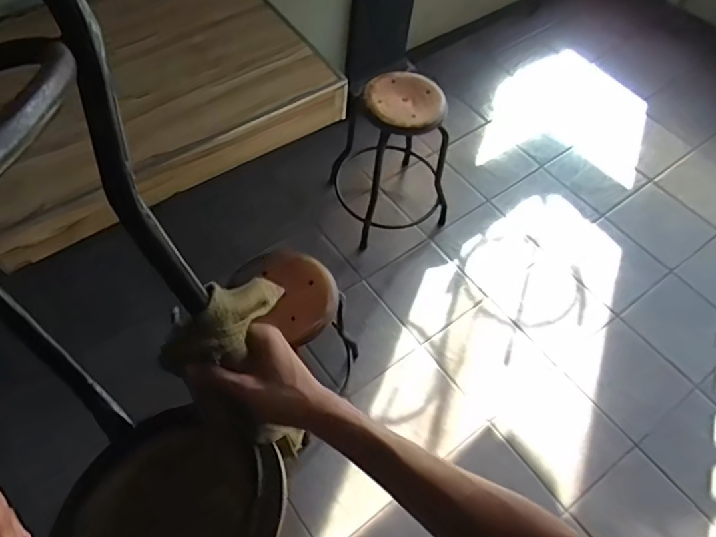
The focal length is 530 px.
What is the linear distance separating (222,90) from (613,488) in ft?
4.644

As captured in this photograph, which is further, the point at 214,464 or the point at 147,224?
the point at 214,464

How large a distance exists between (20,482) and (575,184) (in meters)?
1.863

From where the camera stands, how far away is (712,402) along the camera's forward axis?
1.603m

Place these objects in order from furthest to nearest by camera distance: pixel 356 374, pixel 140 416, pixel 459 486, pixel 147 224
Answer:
pixel 356 374
pixel 140 416
pixel 459 486
pixel 147 224

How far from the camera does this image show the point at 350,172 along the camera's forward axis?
1.849 meters

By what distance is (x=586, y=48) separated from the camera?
254.2 cm

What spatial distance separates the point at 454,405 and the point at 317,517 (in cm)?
49.1

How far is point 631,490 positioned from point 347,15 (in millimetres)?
1619

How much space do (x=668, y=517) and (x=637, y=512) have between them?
8.1 centimetres

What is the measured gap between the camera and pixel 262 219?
5.510 feet

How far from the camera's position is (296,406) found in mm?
470

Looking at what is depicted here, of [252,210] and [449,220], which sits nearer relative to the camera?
[252,210]

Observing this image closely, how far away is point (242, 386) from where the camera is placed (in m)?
0.466

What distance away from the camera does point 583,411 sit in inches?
62.19

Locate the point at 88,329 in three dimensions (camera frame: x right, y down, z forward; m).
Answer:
(-0.550, 0.124, 1.059)

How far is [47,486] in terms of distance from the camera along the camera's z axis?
3.270 ft

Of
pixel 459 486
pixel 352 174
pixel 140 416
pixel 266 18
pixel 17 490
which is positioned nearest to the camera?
pixel 459 486

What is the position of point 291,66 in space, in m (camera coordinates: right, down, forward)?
(-0.155, -0.467, 1.223)

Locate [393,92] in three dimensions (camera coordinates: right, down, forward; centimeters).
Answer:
(9.7, -49.8, 151.5)

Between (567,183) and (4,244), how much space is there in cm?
174.8

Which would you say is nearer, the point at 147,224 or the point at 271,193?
the point at 147,224

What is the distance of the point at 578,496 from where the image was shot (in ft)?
4.726
